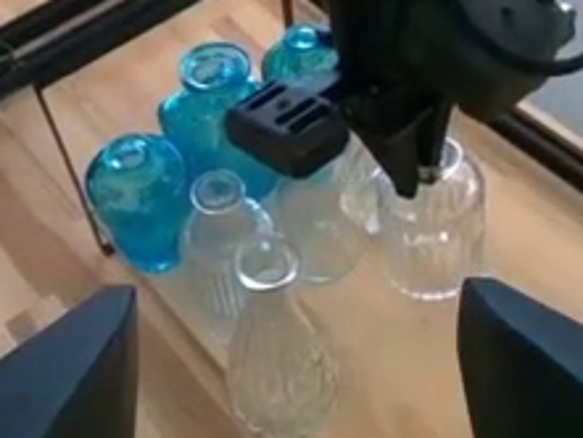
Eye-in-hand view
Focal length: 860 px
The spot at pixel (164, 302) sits 640 millimetres from the camera.
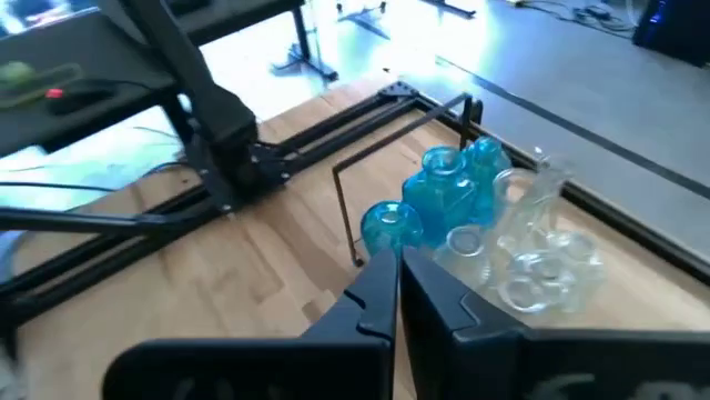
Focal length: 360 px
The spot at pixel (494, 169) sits 417 millimetres from the camera.
